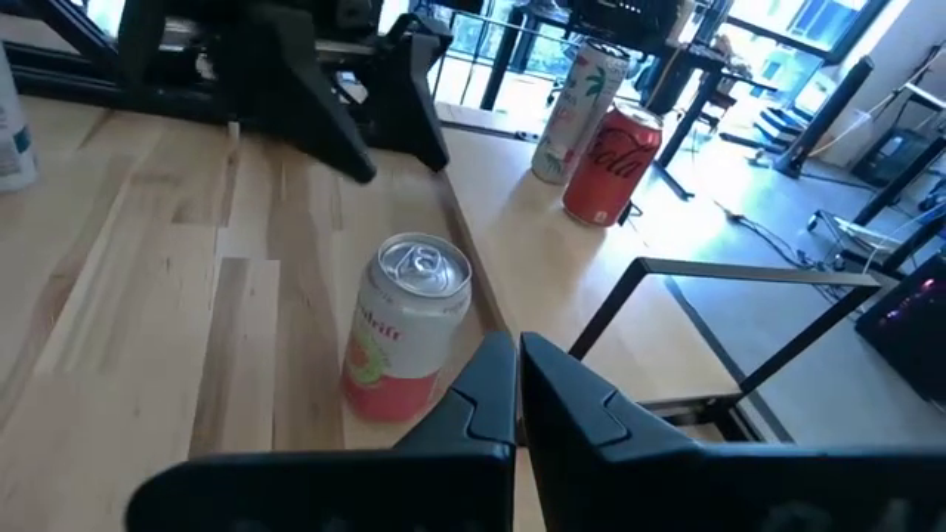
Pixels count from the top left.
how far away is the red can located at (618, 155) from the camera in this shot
Approximately 46.8 centimeters.
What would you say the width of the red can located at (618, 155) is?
Best guess: 6.1 centimeters.
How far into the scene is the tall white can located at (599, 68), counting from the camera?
That's 48.9 centimeters.
